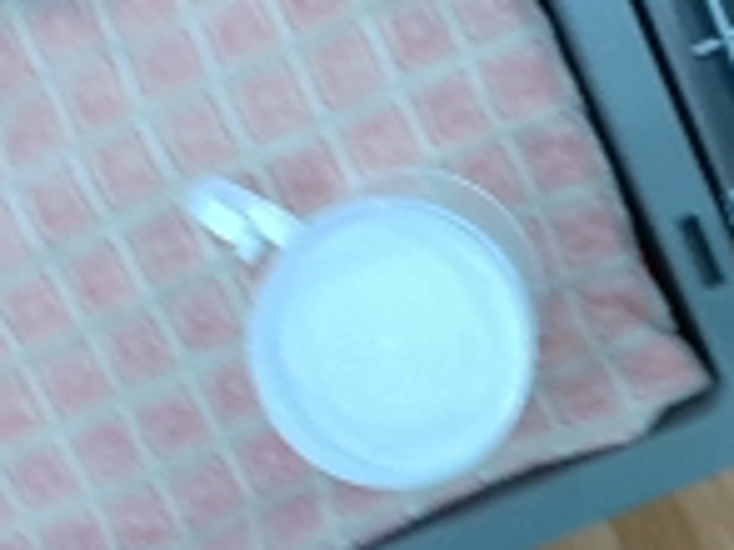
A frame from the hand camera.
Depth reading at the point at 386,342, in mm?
354 mm
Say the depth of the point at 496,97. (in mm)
411 mm
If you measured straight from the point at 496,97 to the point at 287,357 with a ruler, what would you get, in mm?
102 mm
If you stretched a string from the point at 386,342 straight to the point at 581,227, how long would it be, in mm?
85 mm
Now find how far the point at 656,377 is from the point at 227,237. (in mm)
122 mm
